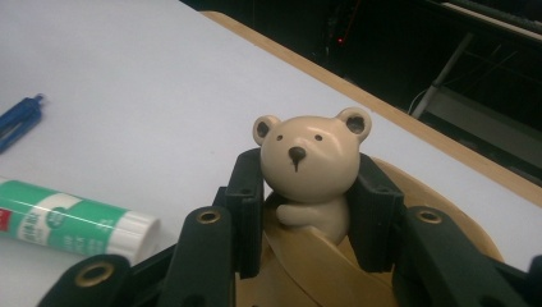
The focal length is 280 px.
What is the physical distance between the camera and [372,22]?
5.622ft

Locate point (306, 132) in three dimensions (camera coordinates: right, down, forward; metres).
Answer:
(0.011, -0.007, 0.084)

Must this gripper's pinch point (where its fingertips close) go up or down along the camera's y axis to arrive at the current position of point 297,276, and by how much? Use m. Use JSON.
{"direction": "down", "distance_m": 0.028}

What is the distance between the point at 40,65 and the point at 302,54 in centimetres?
137.7

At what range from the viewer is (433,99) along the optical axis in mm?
1485

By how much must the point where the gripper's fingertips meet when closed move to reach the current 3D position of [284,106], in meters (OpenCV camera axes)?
(0.005, -0.059, 0.183)

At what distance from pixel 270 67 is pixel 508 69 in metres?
1.74

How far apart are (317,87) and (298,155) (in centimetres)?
28.9

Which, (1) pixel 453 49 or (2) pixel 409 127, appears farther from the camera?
(1) pixel 453 49

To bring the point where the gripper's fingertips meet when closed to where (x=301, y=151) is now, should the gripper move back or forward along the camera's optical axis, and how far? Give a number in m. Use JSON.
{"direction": "back", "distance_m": 0.032}

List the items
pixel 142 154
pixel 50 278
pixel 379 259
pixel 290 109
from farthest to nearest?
pixel 290 109, pixel 142 154, pixel 50 278, pixel 379 259

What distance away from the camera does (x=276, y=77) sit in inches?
13.69

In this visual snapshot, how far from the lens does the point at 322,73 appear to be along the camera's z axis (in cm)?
44.7

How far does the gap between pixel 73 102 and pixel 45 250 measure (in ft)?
0.42

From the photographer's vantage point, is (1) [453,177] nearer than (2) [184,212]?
No

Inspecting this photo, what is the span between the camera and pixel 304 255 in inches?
3.23

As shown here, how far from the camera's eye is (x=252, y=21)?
1353mm

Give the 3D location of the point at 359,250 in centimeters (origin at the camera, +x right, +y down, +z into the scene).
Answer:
(2.7, 2.9, 8.3)

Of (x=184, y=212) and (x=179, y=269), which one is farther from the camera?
(x=184, y=212)

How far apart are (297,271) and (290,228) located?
1.3cm

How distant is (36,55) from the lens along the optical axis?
25.0 cm

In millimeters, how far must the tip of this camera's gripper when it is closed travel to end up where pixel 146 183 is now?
112

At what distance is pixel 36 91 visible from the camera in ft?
0.71

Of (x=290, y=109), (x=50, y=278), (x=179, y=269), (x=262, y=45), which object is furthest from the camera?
(x=262, y=45)

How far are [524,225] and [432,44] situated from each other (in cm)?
148.0

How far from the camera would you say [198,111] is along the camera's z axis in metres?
0.25

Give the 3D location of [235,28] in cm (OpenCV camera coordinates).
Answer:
(-6.4, -22.9, 50.4)
